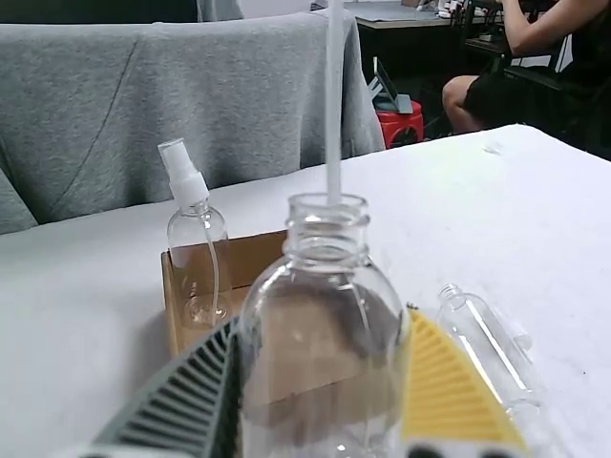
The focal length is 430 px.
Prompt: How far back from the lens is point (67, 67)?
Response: 44.0cm.

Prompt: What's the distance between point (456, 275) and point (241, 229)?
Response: 24.5cm.

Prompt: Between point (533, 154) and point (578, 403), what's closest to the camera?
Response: Point (578, 403).

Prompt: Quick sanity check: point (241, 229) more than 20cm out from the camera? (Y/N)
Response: Y.

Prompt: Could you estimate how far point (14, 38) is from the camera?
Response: 41.1cm.

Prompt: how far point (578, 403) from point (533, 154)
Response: 45.5cm.

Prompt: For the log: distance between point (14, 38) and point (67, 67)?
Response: 5.0cm.

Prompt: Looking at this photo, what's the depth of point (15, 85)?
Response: 43.2cm.

